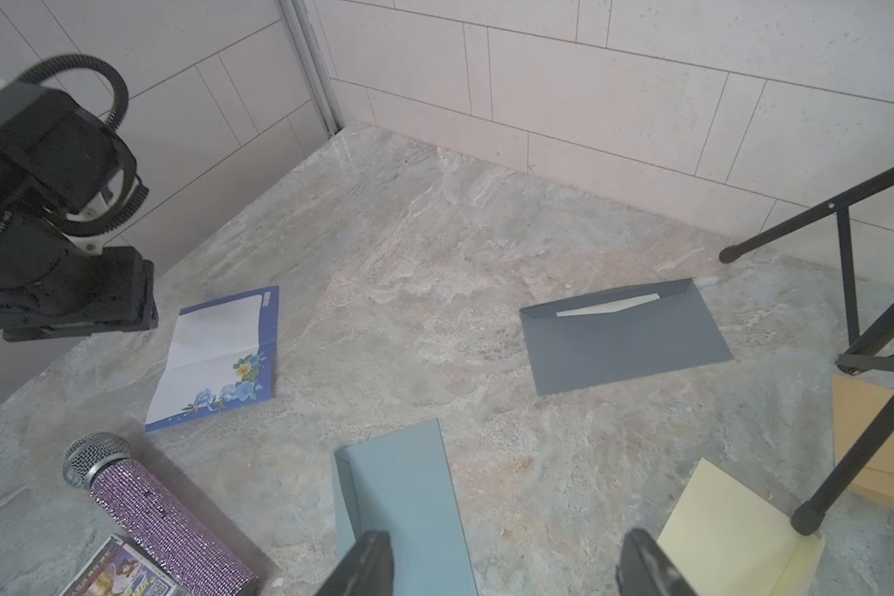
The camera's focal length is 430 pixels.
1. gripper left or right of the cream envelope at (x=725, y=546)?
left
2. In the picture, would the teal envelope at (x=412, y=533) be moved right or left to get to the cream envelope at (x=725, y=546)?
right
3. If the gripper were moved 80 millimeters forward, would its fingertips stop short of the teal envelope at (x=412, y=533)? True or false?
true
4. Would advancing the gripper 400 millimeters along its pointing direction carry the fingertips beyond the point level with the cream envelope at (x=725, y=546)? True or false?
true
